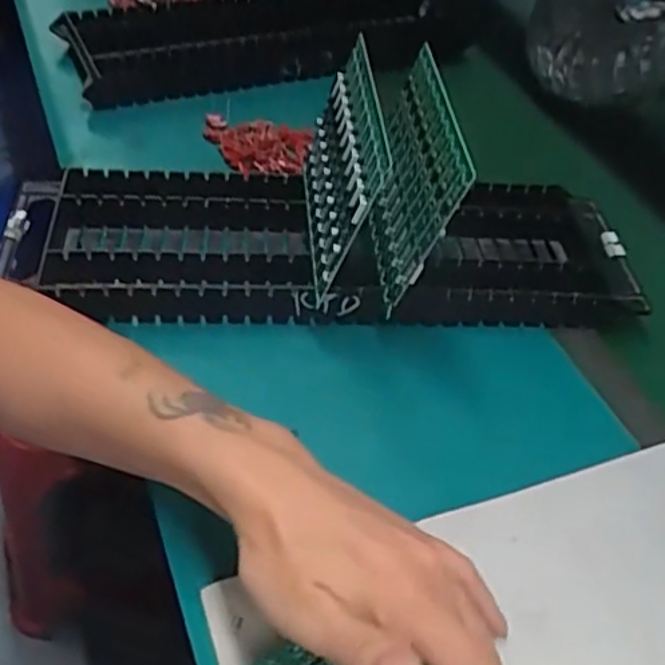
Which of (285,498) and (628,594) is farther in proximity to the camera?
(628,594)

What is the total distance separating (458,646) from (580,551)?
5.72 inches

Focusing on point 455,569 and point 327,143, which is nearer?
point 455,569

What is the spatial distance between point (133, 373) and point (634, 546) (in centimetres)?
30.0

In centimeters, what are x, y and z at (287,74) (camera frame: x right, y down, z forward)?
(-4.4, -25.2, 73.4)

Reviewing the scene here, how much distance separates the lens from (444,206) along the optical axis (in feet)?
1.476

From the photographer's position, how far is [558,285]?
1.787 ft

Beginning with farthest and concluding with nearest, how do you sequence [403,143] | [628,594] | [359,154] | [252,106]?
[252,106] > [403,143] > [359,154] > [628,594]

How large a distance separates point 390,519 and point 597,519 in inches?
6.11

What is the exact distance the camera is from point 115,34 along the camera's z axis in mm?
717

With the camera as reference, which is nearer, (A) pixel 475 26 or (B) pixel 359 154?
(B) pixel 359 154

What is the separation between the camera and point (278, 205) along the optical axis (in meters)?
0.568

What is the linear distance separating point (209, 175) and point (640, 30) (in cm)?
41.2

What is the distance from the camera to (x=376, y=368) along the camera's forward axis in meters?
0.506

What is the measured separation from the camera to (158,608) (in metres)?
1.068

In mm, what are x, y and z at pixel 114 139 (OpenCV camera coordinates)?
(-182, -161, 627)

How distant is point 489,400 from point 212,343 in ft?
0.622

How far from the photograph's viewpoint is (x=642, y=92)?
73.0 cm

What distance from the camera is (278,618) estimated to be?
312mm

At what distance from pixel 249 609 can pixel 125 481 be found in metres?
0.722

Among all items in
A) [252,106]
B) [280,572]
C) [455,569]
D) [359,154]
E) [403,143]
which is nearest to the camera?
[280,572]

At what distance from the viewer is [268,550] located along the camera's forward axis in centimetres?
32.9

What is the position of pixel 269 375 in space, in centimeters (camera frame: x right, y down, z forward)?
(-4.3, 2.9, 51.0)
